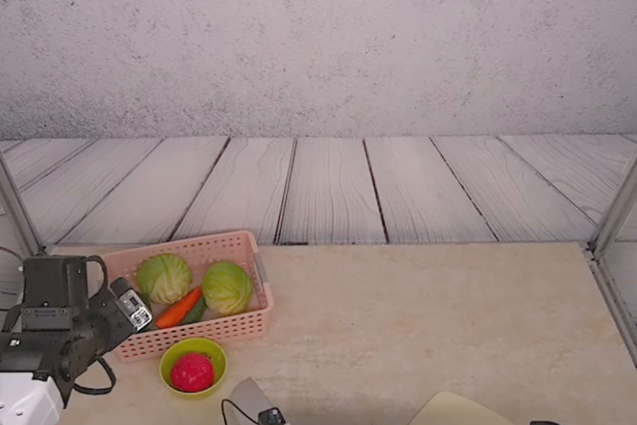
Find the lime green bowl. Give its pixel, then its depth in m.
(173, 352), 1.016 m
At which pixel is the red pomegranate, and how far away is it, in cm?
(193, 372), 96.7 cm
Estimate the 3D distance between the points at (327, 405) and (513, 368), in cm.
33.6
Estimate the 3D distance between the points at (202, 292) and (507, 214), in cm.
63.5
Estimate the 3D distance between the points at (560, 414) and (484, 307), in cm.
24.0
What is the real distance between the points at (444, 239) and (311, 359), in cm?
42.3
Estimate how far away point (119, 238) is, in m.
1.263
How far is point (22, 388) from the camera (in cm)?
52.1
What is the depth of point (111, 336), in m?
0.732
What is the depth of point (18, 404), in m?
0.508
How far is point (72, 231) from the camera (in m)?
1.253
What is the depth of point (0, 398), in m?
0.513
